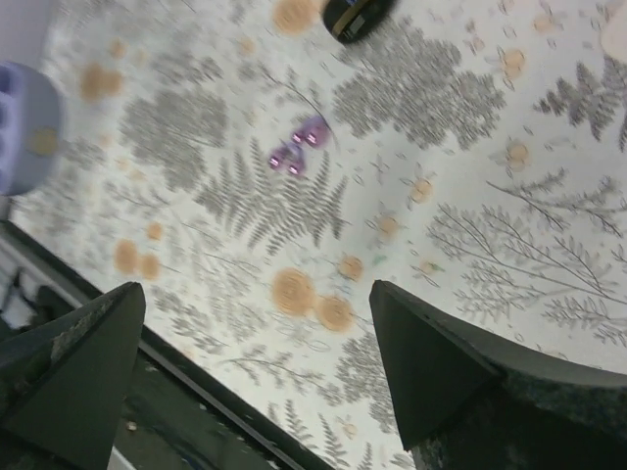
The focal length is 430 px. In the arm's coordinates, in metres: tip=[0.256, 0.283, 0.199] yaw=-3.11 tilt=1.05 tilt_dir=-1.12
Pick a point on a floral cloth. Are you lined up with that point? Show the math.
Floral cloth: at (481, 193)
Going straight down, the gripper lands at: (410, 273)
Offset right in the image ≈ 0.048 m
Offset up in the image ≈ 0.055 m
Image right, in the arm's axes = (cos(yaw), sin(yaw)) = (cos(-3.11), sin(-3.11)) = (-1.000, -0.032)
Image up, in the arm's axes = (-sin(yaw), cos(yaw)) = (0.032, -1.000)
Move = offset right * image right + offset up * image up = 0.048 * (-1.000, -0.032) + 0.055 * (0.032, -1.000) = (-0.046, -0.057) m
New position = tip + move = (0.256, 0.283) + (-0.046, -0.057) = (0.210, 0.226) m
Distance to move = sqrt((-0.046)^2 + (-0.057)^2) = 0.073 m
Lined up (within 0.02 m)? 0.073 >= 0.02, so no
